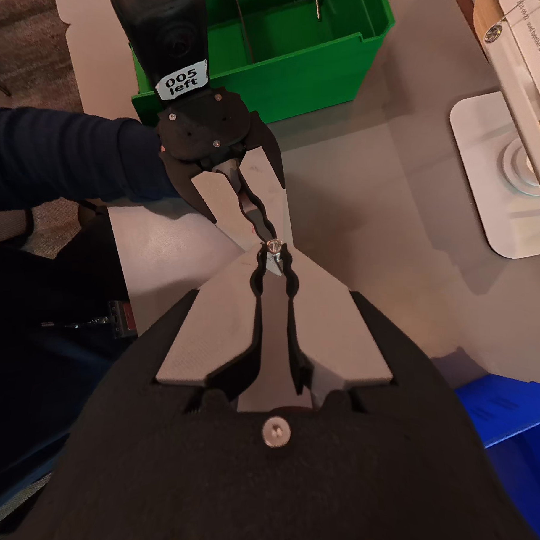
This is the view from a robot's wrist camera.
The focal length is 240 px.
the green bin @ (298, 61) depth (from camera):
0.247 m
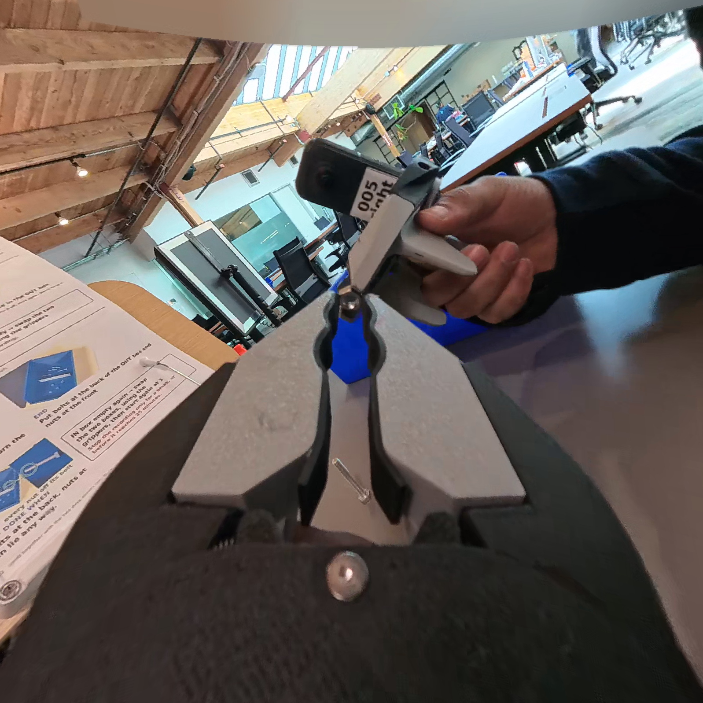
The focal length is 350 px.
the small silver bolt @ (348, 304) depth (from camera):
0.140 m
